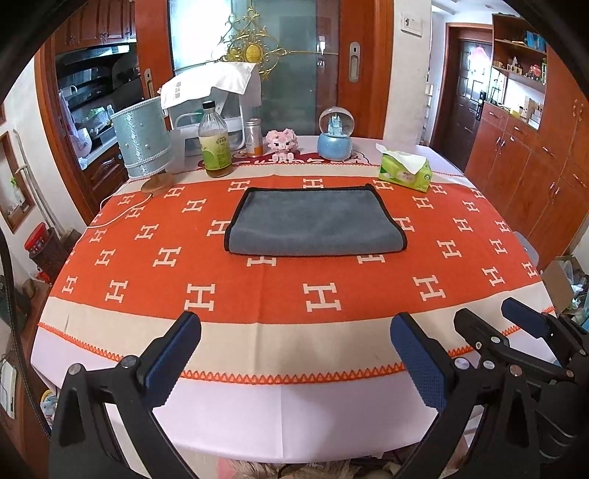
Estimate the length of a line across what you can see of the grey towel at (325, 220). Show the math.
Actual span ≈ 29.6 cm
Opposite edges: (230, 223), (392, 219)
Span in the image = √((392 − 230)² + (223 − 219)²) = 162 px
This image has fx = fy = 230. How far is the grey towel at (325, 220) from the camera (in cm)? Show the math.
Distance from the camera = focal length × actual span ÷ span in the image = 230 × 29.6 ÷ 162 = 42.0 cm
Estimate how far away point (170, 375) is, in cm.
7.5
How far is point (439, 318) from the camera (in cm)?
27.1
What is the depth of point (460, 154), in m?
2.244
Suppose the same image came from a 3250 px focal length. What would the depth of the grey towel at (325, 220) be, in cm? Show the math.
Distance from the camera = focal length × actual span ÷ span in the image = 3250 × 29.6 ÷ 162 = 593.8 cm
